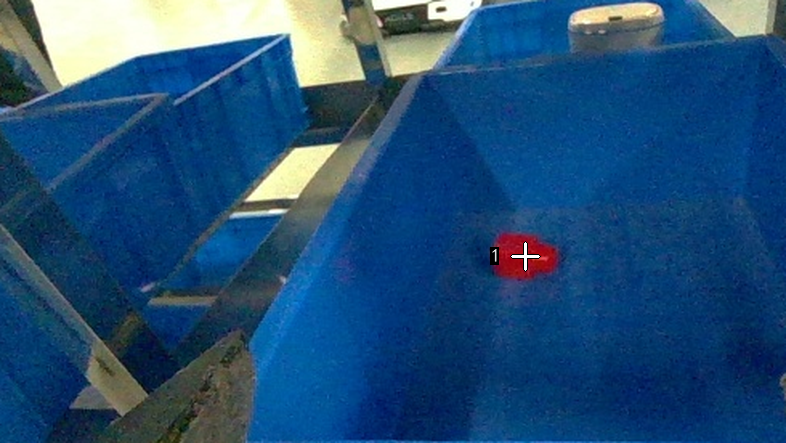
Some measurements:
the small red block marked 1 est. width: 46 millimetres
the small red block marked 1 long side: 68 millimetres
